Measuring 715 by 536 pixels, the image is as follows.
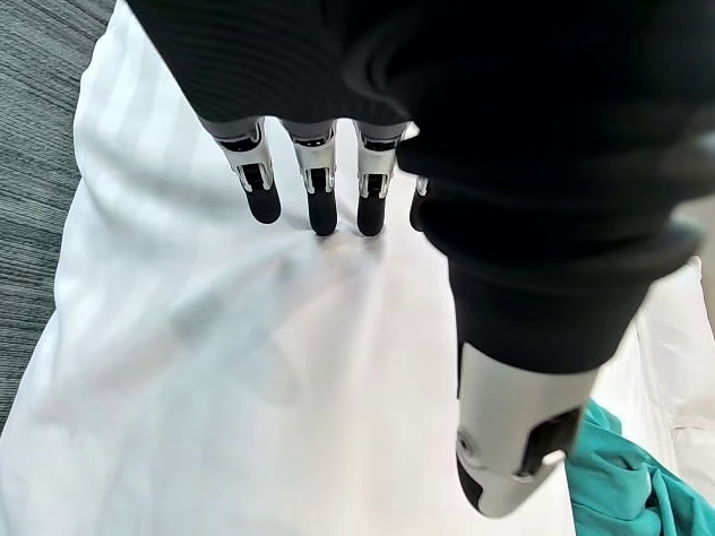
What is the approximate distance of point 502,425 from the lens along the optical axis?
0.227ft

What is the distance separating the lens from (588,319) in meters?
0.055

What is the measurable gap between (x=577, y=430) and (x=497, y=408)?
0.017 meters

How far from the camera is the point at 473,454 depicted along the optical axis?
0.078 m

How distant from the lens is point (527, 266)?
0.170 feet

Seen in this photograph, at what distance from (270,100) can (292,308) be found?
0.357 feet

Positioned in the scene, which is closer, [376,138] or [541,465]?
[541,465]

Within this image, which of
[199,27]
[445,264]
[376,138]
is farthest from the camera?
[445,264]

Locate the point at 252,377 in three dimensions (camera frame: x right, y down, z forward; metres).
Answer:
(-0.046, 0.049, 0.156)

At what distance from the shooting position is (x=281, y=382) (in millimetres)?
155

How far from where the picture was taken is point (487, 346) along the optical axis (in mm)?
65

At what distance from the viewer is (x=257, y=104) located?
0.279ft

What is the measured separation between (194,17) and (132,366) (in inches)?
5.75

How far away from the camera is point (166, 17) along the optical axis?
6.5 centimetres

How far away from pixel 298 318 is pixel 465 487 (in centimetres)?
10.6

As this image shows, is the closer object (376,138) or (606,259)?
(606,259)

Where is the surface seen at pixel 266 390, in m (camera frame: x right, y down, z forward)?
(-0.040, 0.054, 0.153)
